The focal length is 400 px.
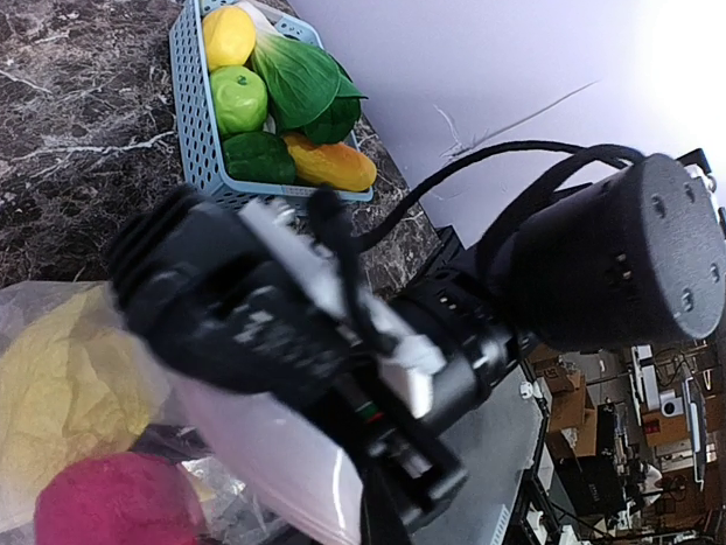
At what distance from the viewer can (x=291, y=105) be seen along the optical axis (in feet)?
1.18

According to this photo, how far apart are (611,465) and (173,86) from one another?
372.1cm

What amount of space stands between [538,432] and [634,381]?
387.3 cm

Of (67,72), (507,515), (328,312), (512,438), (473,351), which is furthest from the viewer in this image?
(512,438)

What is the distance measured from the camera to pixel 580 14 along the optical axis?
0.51m

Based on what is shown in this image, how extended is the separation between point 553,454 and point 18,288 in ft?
11.89

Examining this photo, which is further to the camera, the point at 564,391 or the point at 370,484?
the point at 564,391

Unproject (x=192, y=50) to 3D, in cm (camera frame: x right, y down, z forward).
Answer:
(-18.2, -23.8, 35.6)

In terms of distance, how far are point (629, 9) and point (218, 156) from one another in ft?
2.21

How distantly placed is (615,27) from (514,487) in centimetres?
87.1

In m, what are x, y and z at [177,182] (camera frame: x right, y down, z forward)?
(-0.189, -0.092, 0.373)

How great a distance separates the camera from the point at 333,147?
1.369ft

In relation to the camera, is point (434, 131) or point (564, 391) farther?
point (564, 391)

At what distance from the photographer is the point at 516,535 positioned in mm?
643

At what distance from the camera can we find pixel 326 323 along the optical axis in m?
0.07

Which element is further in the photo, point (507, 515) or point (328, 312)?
point (507, 515)

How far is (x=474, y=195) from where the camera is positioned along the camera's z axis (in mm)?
755

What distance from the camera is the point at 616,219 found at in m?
0.10

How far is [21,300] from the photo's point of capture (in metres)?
0.22

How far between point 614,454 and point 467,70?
11.224 feet

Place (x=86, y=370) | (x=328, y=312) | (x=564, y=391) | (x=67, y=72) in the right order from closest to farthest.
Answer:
(x=328, y=312) < (x=86, y=370) < (x=67, y=72) < (x=564, y=391)

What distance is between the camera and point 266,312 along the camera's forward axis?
0.06 metres

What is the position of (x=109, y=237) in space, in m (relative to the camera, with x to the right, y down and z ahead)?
(-0.222, -0.031, 0.302)
